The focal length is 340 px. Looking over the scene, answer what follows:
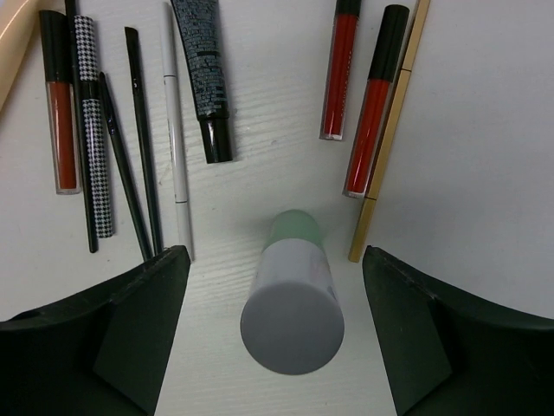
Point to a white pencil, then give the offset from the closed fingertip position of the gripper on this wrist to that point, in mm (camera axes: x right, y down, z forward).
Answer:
(176, 113), offset (-58, -76, 51)

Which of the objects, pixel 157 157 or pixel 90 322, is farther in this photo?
pixel 157 157

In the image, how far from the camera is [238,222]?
209mm

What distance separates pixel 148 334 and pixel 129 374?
1.5 cm

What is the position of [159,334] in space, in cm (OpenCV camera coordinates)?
(-3.9, 4.4, 11.7)

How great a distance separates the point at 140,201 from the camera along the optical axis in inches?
8.30

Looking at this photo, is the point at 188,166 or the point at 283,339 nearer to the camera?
the point at 283,339

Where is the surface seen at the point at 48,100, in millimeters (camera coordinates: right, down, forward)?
(-133, -62, 198)

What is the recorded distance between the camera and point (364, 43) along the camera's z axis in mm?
187

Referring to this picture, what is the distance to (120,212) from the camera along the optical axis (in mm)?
213

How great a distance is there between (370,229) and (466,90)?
94 mm

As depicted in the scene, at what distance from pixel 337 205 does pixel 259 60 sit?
3.73 inches

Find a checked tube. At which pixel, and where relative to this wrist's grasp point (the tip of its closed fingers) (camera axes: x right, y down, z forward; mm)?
(91, 131), offset (-108, -65, 51)

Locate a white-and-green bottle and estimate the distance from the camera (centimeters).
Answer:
[293,312], 9.3 centimeters

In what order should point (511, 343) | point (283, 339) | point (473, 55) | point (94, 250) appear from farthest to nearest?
1. point (94, 250)
2. point (473, 55)
3. point (283, 339)
4. point (511, 343)

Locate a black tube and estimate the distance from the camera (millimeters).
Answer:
(204, 78), 183 millimeters

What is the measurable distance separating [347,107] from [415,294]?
12.9 cm

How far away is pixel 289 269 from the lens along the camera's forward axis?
100 millimetres

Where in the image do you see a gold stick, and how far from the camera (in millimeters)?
(389, 139), 191 millimeters

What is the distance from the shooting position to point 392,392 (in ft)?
0.374

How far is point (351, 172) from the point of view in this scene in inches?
7.59

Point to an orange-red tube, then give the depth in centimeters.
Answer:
[59,113], 19.6 centimeters

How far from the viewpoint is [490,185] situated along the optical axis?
0.640 feet
